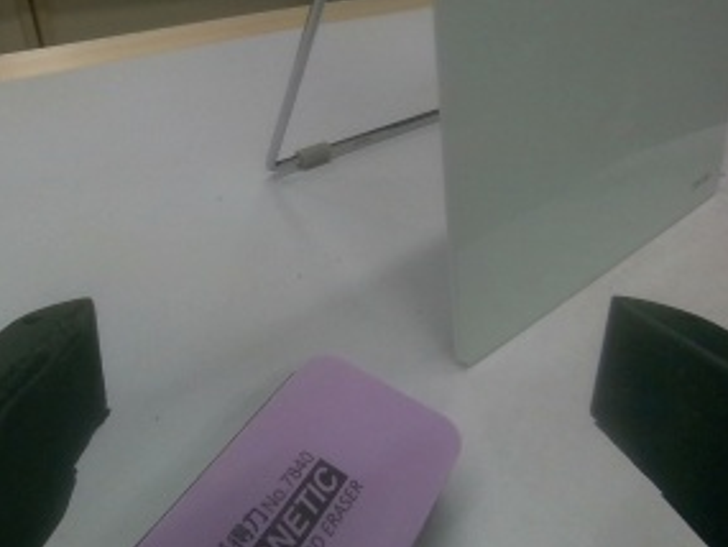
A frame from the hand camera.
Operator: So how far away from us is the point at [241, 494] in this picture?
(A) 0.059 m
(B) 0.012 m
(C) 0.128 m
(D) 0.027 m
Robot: (C) 0.128 m
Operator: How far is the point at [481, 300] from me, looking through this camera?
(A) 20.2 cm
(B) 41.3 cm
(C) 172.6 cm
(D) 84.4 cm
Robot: (A) 20.2 cm
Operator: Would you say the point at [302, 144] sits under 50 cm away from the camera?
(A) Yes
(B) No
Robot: (A) Yes
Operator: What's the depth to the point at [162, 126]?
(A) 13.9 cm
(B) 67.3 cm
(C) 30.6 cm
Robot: (C) 30.6 cm
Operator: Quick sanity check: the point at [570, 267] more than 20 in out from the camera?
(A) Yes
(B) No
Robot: (B) No
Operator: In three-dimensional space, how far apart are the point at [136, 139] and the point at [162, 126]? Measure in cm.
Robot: 2.0 cm
